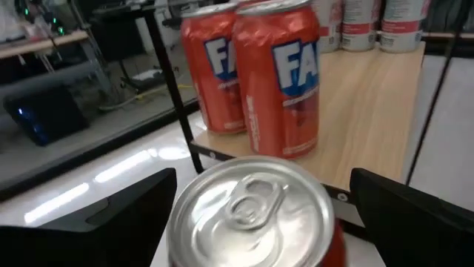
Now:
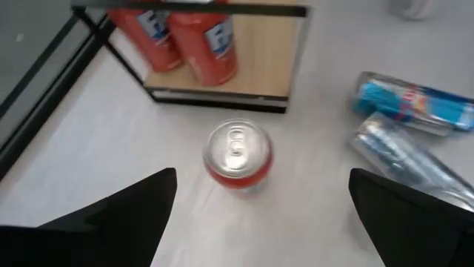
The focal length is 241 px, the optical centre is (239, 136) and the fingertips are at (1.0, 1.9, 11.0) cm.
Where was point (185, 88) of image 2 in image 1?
[233, 154]
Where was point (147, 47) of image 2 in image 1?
[208, 91]
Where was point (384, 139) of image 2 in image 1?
out of view
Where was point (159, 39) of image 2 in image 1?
[224, 82]
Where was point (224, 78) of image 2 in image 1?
[291, 149]
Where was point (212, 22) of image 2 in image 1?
[286, 35]
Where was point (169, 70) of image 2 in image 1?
[226, 132]
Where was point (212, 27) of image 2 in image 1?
[287, 44]
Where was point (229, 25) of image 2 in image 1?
[312, 59]
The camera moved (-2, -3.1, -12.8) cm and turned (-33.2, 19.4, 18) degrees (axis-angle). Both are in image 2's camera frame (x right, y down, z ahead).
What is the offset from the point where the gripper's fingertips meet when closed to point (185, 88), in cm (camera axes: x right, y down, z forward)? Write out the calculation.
Same point in image 1: (233, 154)
Lens distortion: small
With the camera's turn undone = (233, 154) rotated by (33.2, -19.4, -18) degrees = (121, 16)
Shift in y = 16 - 88 = -72 px
Pixels from centre = 16 - 136 = -120 px
Depth = (focal length · move down - pixels from centre · move ahead) / shift = (241 · (-3.1) - (-120) · (-12.8)) / (-72) = (-747.1 - 1536) / (-72) = -2283.1 / (-72) = 31.7 cm
Right of the camera = (x - centre x) · depth / focal length = (185 - 239) · 31.7 / 241 = -7.1 cm
Down from the camera = (y - centre y) · depth / focal length = (88 - 136) · 31.7 / 241 = -6.3 cm
From the fingertips = (right, down, depth) - fingertips = (-7.1, -6.3, 31.7) - (1.0, 1.9, 11.0) = (-8.1, -8.2, 20.7) cm
Between the fingers? no
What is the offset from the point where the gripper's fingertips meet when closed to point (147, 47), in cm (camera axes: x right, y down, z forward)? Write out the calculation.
Same point in image 1: (208, 91)
Lens distortion: small
With the camera's turn undone = (208, 91) rotated by (33.2, -19.4, -18) degrees = (36, -78)
Shift in y = -78 - 47 = -125 px
Pixels from centre = -78 - 136 = -214 px
Depth = (focal length · move down - pixels from centre · move ahead) / shift = (241 · (-3.1) - (-214) · (-12.8)) / (-125) = (-747.1 - 2739.2) / (-125) = -3486.3 / (-125) = 27.9 cm
Right of the camera ≈ -10.8 cm
Down from the camera ≈ -10.4 cm
From the fingertips = (right, down, depth) - fingertips = (-10.8, -10.4, 27.9) - (1.0, 1.9, 11.0) = (-11.8, -12.3, 16.9) cm
Between the fingers? no
